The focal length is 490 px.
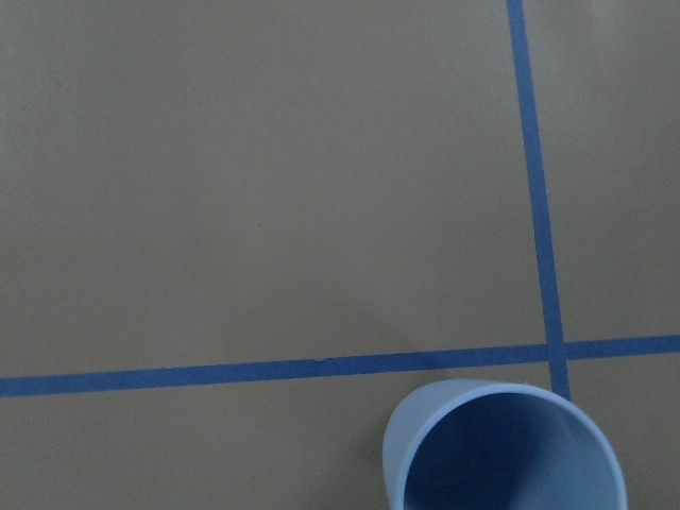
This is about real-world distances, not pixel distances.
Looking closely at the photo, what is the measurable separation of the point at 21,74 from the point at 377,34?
0.196 meters

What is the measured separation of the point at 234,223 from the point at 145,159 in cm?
5.9

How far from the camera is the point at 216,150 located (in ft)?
0.871

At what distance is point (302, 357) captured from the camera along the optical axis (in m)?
0.253

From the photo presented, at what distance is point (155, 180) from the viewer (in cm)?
26.3

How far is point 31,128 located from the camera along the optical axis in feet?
0.865

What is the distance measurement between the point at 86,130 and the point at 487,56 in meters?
0.224

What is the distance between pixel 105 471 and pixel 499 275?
0.224m

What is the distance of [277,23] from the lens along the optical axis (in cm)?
27.5

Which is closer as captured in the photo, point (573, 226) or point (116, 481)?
point (116, 481)

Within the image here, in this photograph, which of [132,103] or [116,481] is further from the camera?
[132,103]

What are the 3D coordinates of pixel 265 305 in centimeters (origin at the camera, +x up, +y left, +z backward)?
(-2.5, 3.9, -25.6)

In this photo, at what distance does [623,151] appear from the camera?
0.275 m

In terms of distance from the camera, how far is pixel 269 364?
25.2cm

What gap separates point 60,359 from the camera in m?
0.250

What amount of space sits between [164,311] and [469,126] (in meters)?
0.191

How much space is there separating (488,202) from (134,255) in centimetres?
19.0

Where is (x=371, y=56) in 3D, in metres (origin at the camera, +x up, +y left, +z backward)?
(0.112, -0.017, -0.275)

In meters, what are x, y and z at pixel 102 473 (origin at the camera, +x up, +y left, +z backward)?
(-0.107, 0.118, -0.245)

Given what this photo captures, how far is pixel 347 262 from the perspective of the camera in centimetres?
25.9

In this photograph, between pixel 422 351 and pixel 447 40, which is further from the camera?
pixel 447 40
